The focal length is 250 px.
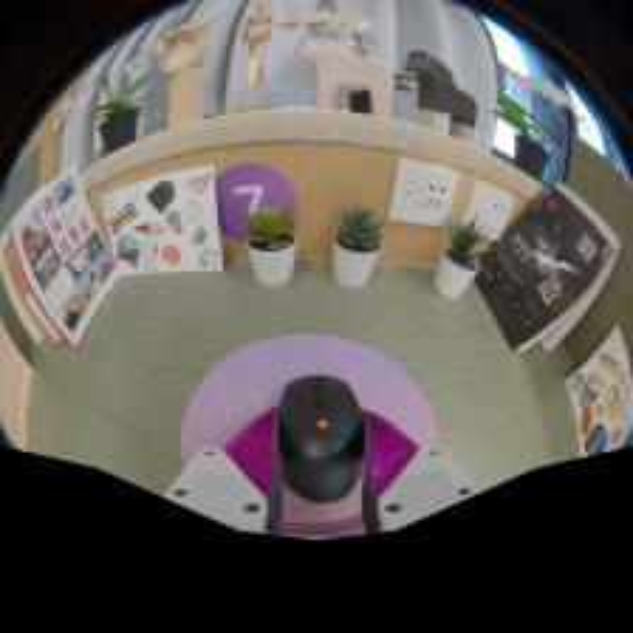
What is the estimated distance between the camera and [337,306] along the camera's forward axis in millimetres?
297

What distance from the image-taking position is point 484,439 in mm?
184

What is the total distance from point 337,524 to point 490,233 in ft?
1.395

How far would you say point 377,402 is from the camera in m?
0.212

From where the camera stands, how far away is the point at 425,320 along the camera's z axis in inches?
11.36

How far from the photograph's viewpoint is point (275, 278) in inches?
11.95

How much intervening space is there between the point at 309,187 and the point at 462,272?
0.223m

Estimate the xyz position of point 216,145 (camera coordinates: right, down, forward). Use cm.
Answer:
(-11.9, -20.0, 22.1)

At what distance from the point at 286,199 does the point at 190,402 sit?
255 mm

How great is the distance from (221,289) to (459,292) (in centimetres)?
32.8

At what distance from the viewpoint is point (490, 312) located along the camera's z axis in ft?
1.006

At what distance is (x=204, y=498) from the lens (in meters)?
0.060

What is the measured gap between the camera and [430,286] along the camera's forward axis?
334 mm

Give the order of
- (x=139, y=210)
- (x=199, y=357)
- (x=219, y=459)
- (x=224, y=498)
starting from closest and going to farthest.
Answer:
(x=224, y=498) < (x=219, y=459) < (x=199, y=357) < (x=139, y=210)

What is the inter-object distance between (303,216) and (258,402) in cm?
23.2

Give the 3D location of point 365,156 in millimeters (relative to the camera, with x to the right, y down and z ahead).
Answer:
(58, -187, 244)

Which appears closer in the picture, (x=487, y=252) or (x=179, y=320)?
(x=179, y=320)

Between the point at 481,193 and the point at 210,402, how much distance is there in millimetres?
421

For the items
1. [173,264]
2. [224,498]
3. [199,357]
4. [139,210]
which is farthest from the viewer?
[173,264]

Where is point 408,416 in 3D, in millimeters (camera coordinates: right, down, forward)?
(83, 92, 201)

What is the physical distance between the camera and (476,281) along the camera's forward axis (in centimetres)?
34.6

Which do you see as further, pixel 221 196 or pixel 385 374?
pixel 221 196

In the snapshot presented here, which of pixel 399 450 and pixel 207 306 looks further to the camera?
pixel 207 306
